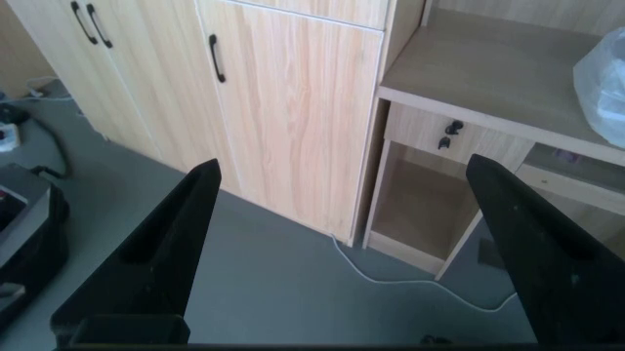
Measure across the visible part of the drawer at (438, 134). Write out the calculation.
Physical size: about 28.5 cm
Opposite edges: (388, 120), (523, 159)
Apparent size = sqrt((523 - 388)^2 + (159 - 120)^2) = 141 px
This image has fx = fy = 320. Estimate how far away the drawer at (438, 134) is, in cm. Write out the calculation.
Depth = focal length * physical size / apparent size = 320 * 28.5 / 141 = 64.7 cm
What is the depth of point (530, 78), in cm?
68.4
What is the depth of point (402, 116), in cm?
69.9
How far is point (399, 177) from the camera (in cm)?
121.8
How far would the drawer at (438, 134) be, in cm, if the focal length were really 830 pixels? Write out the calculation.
Depth = focal length * physical size / apparent size = 830 * 28.5 / 141 = 167.8 cm
